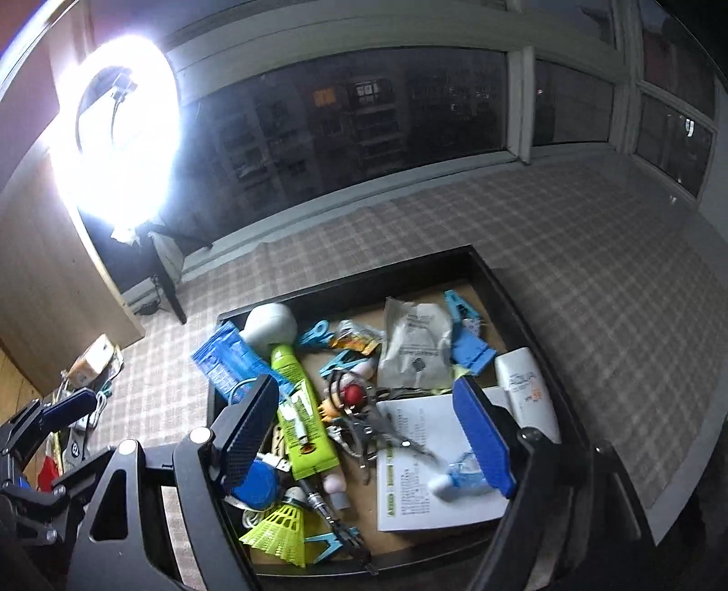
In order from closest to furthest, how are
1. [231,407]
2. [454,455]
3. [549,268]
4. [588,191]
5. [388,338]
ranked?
[231,407]
[454,455]
[388,338]
[549,268]
[588,191]

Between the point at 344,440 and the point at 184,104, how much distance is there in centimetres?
55.9

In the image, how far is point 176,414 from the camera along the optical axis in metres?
0.294

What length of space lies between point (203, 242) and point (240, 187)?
13.8 centimetres

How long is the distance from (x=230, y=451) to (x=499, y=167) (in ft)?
2.382

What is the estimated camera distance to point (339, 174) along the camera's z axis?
1.731 feet

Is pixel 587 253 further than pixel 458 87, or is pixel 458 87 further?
pixel 458 87

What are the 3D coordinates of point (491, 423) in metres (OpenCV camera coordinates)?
(0.040, 0.038, 0.076)

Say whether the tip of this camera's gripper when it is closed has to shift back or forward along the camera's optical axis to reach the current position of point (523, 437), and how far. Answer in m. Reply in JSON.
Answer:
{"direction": "back", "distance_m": 0.063}

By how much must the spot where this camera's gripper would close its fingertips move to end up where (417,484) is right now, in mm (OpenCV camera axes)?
(40, 106, 52)

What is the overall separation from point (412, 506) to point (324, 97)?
59.1 centimetres

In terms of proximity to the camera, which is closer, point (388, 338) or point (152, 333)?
point (388, 338)

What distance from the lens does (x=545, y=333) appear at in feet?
0.937

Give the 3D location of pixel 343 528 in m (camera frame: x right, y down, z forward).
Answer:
(-0.017, 0.177, 0.164)

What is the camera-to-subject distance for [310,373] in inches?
11.85

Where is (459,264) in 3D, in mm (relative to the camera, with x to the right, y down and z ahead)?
(121, -47, 342)

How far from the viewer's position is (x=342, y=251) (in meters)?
0.442

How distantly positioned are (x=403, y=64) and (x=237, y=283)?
52.1 centimetres

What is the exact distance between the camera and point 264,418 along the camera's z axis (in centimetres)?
9.3

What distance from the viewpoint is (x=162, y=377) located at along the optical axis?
339mm

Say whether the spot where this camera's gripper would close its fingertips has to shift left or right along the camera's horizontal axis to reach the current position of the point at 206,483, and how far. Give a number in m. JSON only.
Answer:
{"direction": "left", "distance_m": 0.040}

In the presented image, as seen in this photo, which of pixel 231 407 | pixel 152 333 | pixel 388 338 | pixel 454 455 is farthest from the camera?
pixel 152 333

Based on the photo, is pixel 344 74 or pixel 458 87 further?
pixel 458 87

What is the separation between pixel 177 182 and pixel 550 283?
25.76 inches

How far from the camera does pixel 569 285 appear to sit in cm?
32.2

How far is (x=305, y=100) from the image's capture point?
1.315 feet

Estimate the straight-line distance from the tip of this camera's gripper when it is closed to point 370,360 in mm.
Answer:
160
